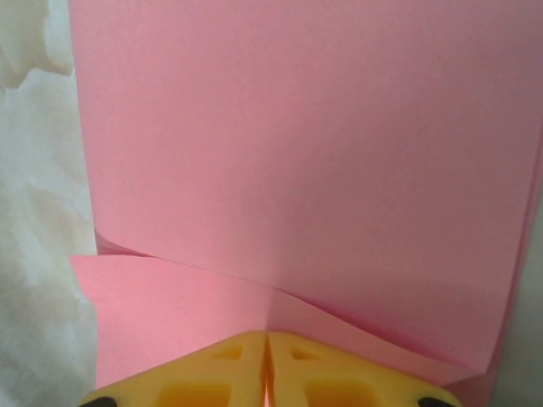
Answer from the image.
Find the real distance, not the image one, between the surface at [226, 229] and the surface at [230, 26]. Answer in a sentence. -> My estimate is 1.5 in.
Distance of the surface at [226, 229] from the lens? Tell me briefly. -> Maybe 3.6 in.
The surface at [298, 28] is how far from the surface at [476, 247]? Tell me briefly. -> About 1.7 in.
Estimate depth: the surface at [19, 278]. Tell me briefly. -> 6.1 in or so.
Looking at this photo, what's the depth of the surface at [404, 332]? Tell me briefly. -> 2.9 in from the camera.
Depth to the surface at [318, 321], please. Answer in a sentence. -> I'd estimate 3.3 in.
